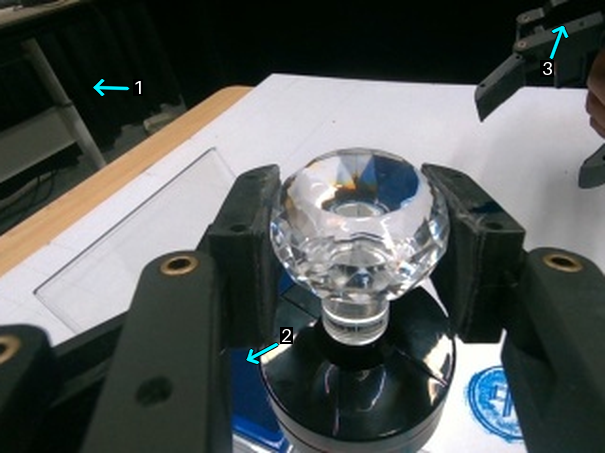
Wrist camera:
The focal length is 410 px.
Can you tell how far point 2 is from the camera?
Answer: 0.24 metres.
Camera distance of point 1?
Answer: 2.04 metres.
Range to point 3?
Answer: 0.24 metres.
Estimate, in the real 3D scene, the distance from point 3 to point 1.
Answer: 2.21 metres.
